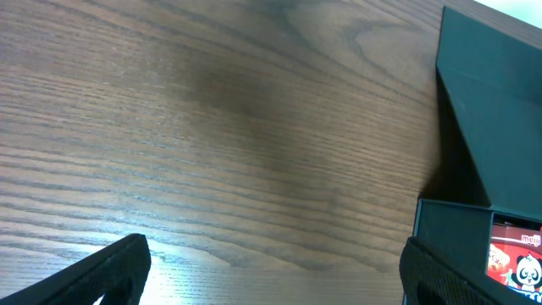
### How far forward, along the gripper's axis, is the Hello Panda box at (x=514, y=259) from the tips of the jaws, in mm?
Looks like 104 millimeters.

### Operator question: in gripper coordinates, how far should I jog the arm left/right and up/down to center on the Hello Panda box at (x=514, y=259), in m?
It's 0.213 meters right and 0.118 meters down.

